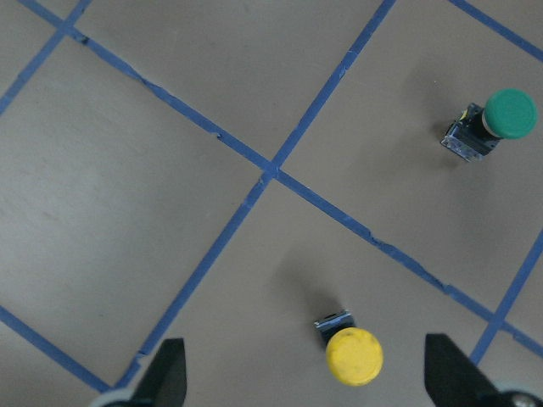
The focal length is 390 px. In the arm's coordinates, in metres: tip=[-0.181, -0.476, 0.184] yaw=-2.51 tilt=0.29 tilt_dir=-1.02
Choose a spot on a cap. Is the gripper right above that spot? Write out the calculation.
Cap: at (353, 349)
Where the gripper would land: (283, 307)
Offset right in the picture: about 0.045 m
Offset up in the picture: about -0.024 m
Picture right, in the arm's axes = (cos(yaw), sin(yaw)) = (cos(-2.51), sin(-2.51)) = (-0.807, -0.590)
Picture up, in the arm's axes = (-sin(yaw), cos(yaw)) = (0.590, -0.807)
Move = offset right * picture right + offset up * picture up = 0.045 * (-0.807, -0.590) + (-0.024) * (0.590, -0.807) = (-0.050, -0.007) m
Goal = tip + move = (-0.181, -0.476) + (-0.050, -0.007) = (-0.231, -0.483) m
Length of the move = sqrt((-0.050)^2 + (-0.007)^2) = 0.050 m
Lined up (within 0.02 m)? 0.050 >= 0.02, so no
